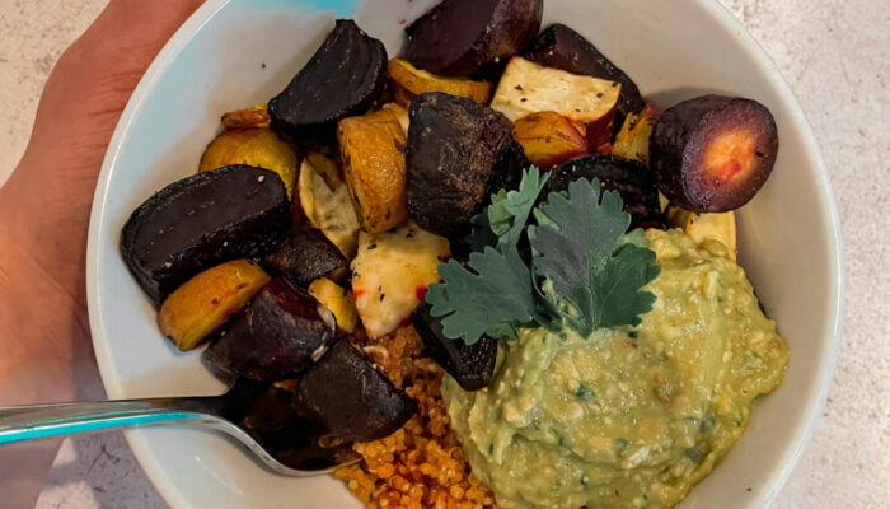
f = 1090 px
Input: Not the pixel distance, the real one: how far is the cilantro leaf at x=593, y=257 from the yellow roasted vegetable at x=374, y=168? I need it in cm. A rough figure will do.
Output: 5
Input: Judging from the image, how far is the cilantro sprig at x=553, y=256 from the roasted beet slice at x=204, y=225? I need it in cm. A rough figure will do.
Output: 8
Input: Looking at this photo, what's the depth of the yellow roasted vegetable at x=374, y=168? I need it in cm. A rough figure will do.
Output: 25
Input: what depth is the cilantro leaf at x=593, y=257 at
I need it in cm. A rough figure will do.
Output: 23
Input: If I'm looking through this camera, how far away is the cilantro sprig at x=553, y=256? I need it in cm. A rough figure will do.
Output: 23
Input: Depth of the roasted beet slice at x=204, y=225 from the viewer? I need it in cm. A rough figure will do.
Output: 24
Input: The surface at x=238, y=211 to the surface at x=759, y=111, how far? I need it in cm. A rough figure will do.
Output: 12
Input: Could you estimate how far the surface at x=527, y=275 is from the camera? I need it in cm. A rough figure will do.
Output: 24
